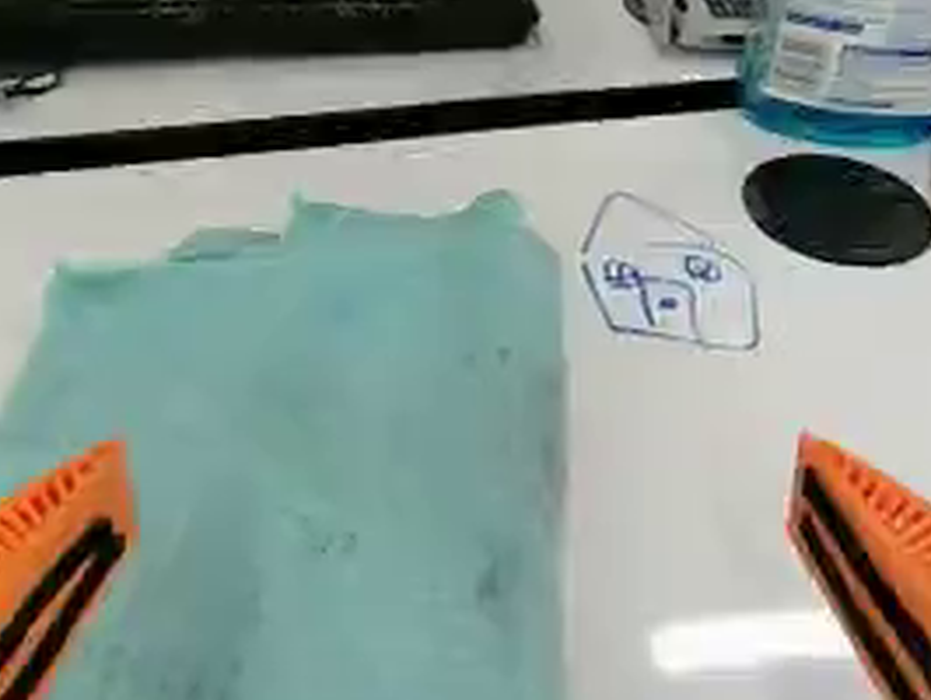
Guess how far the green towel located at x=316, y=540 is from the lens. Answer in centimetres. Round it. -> 27
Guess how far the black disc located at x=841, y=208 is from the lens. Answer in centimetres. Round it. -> 41
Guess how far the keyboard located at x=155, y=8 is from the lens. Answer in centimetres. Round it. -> 50
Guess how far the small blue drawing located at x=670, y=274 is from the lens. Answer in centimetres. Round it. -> 38
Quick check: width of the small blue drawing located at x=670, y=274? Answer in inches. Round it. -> 3
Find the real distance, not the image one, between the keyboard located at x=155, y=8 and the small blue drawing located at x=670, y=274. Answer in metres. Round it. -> 0.34
